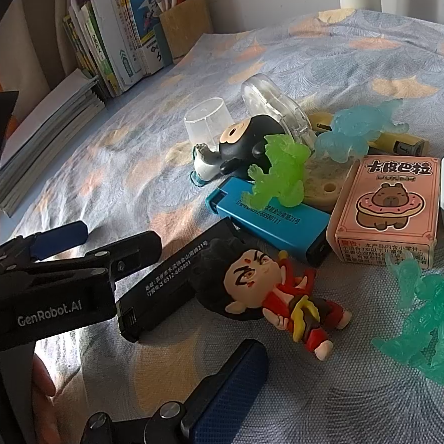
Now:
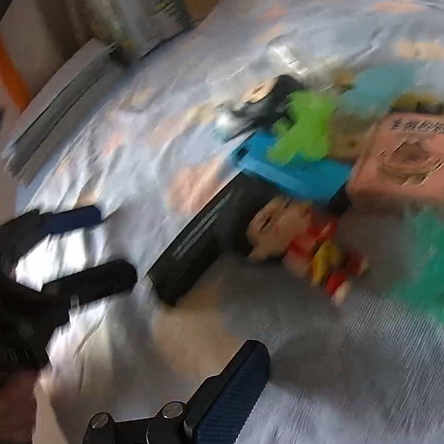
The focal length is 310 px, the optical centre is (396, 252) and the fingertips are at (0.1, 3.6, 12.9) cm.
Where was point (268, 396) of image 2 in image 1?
out of view
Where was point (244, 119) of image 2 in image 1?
[221, 162]
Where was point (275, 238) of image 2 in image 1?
[252, 290]
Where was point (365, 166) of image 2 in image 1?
[344, 212]
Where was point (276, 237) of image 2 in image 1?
[253, 288]
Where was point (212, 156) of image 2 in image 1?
[188, 200]
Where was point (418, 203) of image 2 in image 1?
[400, 249]
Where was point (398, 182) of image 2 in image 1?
[379, 227]
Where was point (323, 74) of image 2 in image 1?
[300, 114]
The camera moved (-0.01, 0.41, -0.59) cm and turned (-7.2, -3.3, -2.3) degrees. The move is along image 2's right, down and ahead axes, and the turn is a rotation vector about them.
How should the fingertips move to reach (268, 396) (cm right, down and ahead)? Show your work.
In image 1: out of view, so can't triangulate
Depth by eye: about 10.2 cm
Right of the camera: about -4.9 cm
Down from the camera: about 5.5 cm
From the fingertips = (right, down, depth) - fingertips = (-4.9, 5.5, 10.2) - (0.1, 3.6, 12.9) = (-5.0, 1.9, -2.7) cm
Would the fingertips close on that exact spot? maybe
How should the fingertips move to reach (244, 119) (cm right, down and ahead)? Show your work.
In image 1: (221, 162)
Lens distortion: too large to triangulate
Depth by eye: about 15.0 cm
Right of the camera: about -8.7 cm
Down from the camera: about -7.6 cm
From the fingertips = (right, down, depth) - fingertips = (-8.7, -7.6, 15.0) - (0.1, 3.6, 12.9) = (-8.8, -11.2, 2.1) cm
Would the fingertips close on that exact spot? no
